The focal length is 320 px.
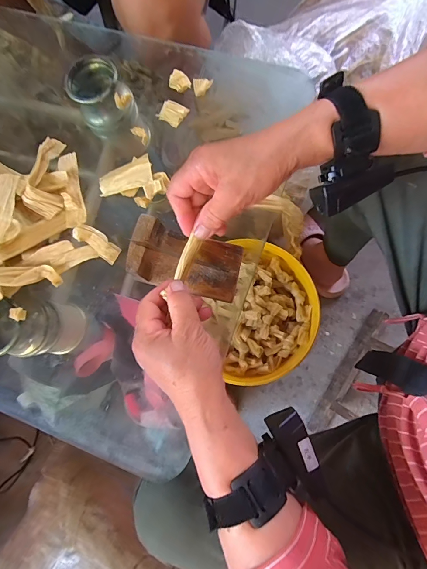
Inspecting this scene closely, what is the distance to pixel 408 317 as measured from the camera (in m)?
0.422

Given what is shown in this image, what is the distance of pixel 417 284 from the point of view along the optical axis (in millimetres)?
405

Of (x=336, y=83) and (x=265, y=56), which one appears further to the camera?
(x=265, y=56)

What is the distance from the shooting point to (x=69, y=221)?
1.264 ft

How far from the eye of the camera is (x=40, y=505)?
69.7 centimetres

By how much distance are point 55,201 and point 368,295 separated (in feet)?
2.261

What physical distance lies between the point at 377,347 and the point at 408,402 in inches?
16.60

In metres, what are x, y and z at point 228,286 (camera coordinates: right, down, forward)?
(0.016, 0.002, 0.338)

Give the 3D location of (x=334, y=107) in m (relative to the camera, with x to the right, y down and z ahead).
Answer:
(0.093, -0.137, 0.250)

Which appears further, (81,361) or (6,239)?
(81,361)

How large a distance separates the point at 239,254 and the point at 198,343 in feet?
0.392

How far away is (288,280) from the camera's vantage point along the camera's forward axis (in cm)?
62.3

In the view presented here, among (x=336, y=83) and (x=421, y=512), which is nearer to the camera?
(x=336, y=83)

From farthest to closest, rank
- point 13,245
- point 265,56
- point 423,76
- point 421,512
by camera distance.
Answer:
point 265,56 → point 13,245 → point 421,512 → point 423,76

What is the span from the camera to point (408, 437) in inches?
12.13

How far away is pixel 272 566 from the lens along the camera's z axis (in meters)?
0.222

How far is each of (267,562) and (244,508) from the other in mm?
34

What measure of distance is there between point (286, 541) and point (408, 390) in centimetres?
17.0

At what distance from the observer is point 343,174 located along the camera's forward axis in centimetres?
28.7

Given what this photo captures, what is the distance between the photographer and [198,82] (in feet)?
1.307

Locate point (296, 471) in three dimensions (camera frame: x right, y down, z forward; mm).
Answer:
(68, 153, 266)

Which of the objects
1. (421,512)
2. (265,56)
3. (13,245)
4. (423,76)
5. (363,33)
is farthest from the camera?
(363,33)

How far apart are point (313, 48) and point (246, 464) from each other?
2.306ft
